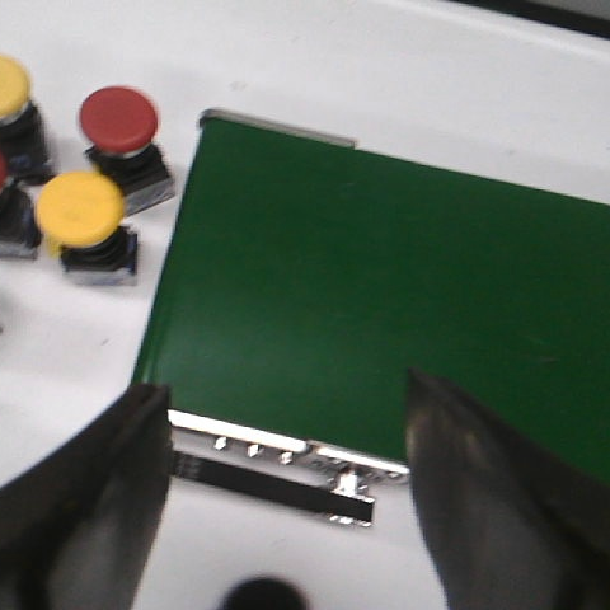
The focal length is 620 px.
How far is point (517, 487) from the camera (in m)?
0.077
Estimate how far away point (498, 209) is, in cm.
31.5
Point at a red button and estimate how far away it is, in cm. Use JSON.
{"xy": [117, 117], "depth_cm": 30.6}
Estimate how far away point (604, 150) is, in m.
0.419
